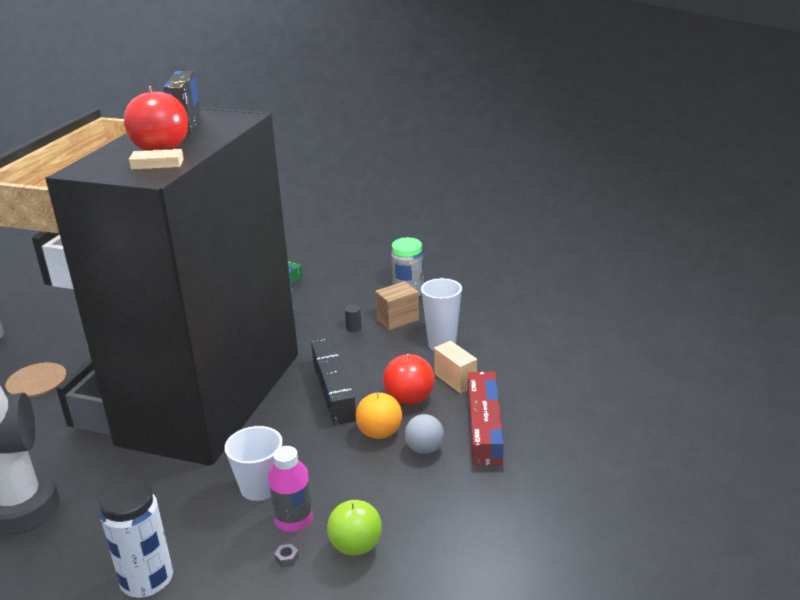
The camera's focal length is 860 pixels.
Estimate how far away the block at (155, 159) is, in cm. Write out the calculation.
Real span ≈ 6.8 cm
Endpoints: (129, 160), (182, 158)
Span in pixels = sqrt((182 - 129)^2 + (160 - 158)^2) = 53 px
Depth = focal length * real span / span in pixels = 860 * 6.8 / 53 = 110.3 cm
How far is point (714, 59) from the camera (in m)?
3.106
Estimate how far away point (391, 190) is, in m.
2.140
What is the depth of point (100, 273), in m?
1.136
